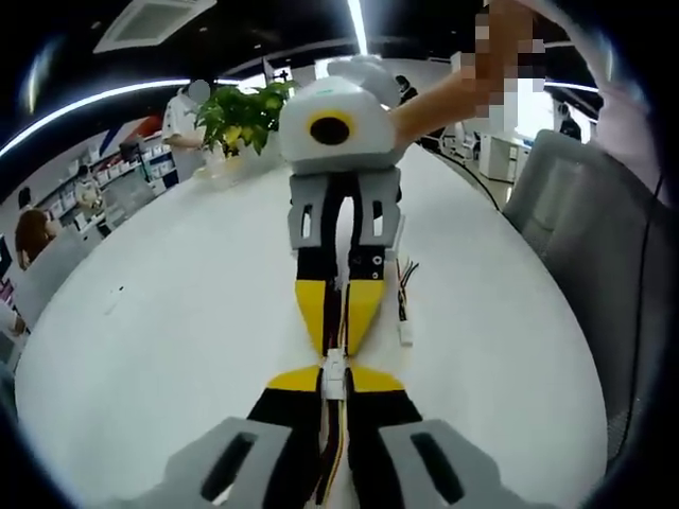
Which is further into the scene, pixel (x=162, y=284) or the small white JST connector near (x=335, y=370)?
pixel (x=162, y=284)

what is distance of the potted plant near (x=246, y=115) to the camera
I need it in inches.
19.5 inches

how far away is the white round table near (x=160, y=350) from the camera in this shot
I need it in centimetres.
14.6 centimetres

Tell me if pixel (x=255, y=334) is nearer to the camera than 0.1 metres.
nope

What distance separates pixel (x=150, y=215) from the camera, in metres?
0.537 metres

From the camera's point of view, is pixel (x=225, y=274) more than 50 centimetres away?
nope

